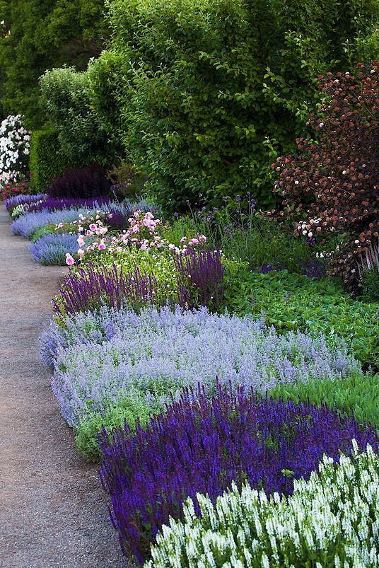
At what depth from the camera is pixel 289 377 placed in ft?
14.3

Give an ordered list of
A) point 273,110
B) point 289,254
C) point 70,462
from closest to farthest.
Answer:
point 70,462
point 289,254
point 273,110

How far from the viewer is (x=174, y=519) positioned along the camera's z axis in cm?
273

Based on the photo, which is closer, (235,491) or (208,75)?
(235,491)

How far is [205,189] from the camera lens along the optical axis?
967 centimetres

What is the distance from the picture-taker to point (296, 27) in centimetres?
897

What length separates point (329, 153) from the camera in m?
6.59

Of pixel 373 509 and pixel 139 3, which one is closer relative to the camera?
pixel 373 509

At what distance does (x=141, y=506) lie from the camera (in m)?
2.88

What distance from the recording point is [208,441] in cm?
330

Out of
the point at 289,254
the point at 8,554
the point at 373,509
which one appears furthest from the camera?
the point at 289,254

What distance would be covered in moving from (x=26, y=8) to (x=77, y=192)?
1049 centimetres

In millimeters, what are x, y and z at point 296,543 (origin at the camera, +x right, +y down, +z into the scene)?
(343, 831, 2308)

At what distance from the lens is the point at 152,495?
116 inches

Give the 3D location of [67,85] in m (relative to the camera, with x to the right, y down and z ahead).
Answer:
(-3.20, -5.21, 18.85)

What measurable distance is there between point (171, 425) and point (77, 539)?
682 mm

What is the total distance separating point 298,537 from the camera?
2314 mm

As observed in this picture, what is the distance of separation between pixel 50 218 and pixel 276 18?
269 inches

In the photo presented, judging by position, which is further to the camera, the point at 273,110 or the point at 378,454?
the point at 273,110

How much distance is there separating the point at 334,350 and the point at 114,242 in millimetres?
4461

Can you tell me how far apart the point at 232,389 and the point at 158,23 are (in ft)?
21.8

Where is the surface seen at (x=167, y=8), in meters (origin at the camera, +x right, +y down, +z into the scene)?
(-0.29, -3.55, 9.26)

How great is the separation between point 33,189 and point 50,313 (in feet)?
49.2
